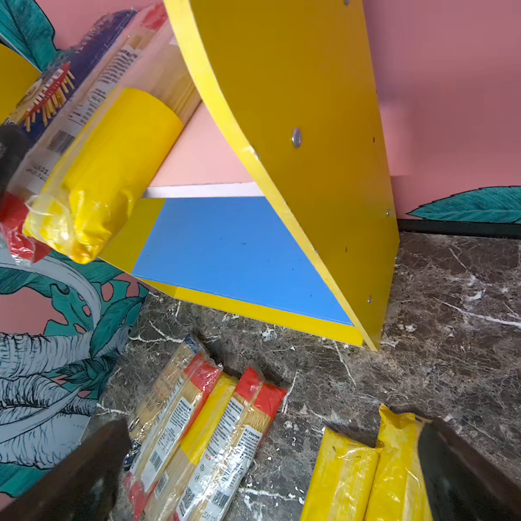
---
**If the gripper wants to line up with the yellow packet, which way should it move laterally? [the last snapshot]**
Right.

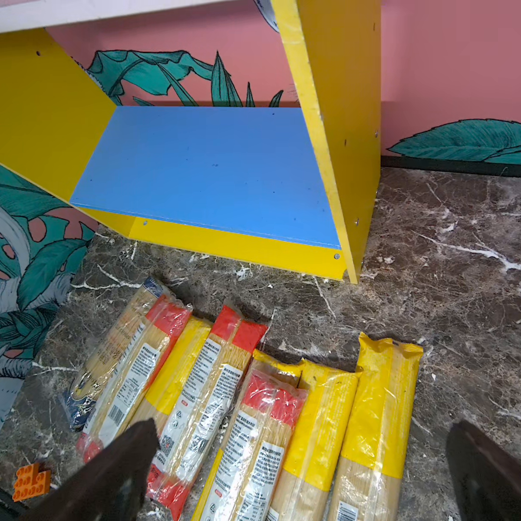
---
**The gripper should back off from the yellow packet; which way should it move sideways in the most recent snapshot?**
Left.

